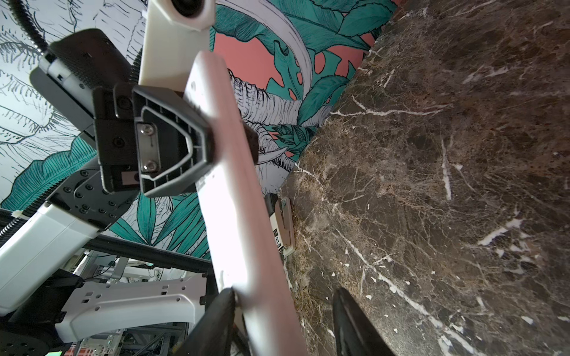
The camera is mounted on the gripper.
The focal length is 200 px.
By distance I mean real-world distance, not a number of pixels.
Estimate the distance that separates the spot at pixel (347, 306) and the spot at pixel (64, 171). Approximately 0.71 m.
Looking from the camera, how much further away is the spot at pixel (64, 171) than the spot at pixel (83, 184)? Approximately 0.30 m.
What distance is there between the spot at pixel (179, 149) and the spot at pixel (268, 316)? Approximately 0.11 m.
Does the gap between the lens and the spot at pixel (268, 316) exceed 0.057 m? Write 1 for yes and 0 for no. 1
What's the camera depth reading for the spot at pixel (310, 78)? Approximately 0.55 m.
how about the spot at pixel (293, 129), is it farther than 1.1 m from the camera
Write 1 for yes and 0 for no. 0
